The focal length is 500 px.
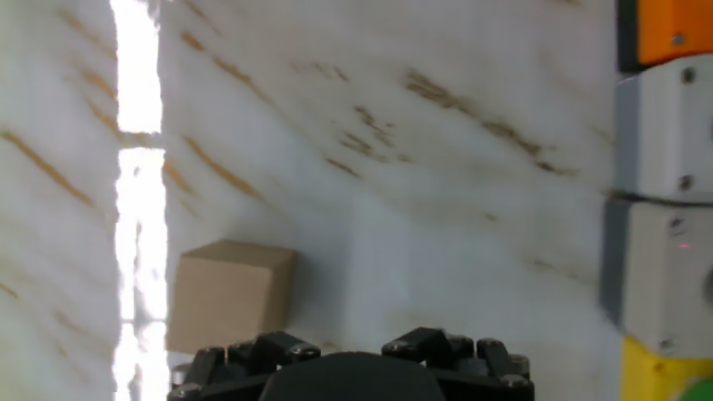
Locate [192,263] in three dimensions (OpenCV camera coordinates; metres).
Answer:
(-0.100, 0.040, 0.299)

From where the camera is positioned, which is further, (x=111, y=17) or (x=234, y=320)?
(x=111, y=17)

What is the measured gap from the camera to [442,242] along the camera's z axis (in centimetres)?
34.2

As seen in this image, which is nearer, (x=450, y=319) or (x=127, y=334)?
(x=450, y=319)

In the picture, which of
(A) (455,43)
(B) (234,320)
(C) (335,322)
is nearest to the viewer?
(B) (234,320)

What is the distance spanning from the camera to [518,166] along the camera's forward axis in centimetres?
33.3

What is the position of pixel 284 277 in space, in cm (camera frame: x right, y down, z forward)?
(-4.9, 5.4, 33.0)

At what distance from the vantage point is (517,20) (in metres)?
0.326

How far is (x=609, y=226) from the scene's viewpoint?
1.043 feet

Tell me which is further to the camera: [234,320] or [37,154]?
[37,154]

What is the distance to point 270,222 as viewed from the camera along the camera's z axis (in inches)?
13.95

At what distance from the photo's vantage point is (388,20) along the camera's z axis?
33.5 cm

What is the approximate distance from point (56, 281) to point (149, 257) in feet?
0.248

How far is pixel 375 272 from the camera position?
1.144ft

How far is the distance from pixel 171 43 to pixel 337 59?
0.118 metres

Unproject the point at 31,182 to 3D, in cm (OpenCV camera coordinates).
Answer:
(-24.1, -1.0, 37.1)

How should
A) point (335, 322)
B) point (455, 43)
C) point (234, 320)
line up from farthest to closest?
point (335, 322) → point (455, 43) → point (234, 320)

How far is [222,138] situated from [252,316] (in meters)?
0.129

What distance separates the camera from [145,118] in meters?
0.359

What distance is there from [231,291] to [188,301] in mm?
27

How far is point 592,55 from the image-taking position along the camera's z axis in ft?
1.060

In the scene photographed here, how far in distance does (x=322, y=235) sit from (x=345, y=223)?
0.061 feet

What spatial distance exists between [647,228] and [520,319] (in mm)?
108
